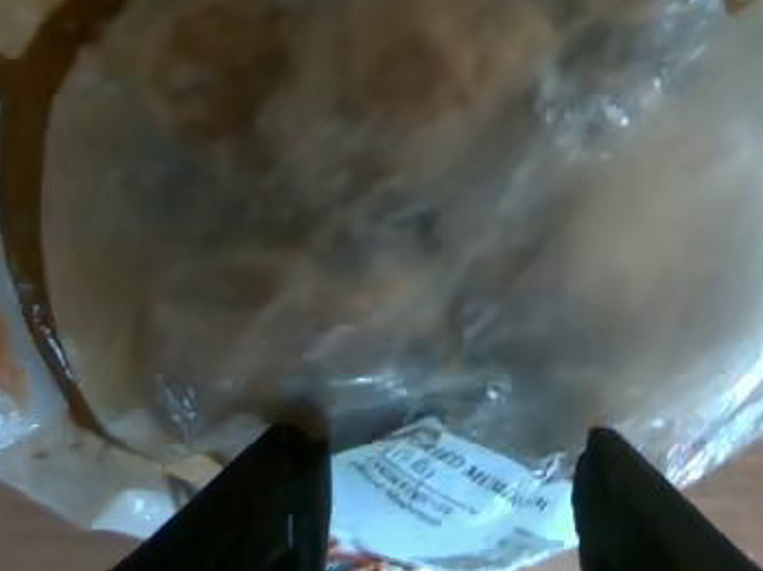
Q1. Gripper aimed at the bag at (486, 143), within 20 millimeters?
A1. no

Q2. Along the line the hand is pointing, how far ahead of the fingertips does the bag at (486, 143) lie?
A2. 1.9 centimeters along the approach axis.

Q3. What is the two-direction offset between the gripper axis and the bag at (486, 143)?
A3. It's 0.6 centimeters right and 3.8 centimeters up in the gripper's frame.

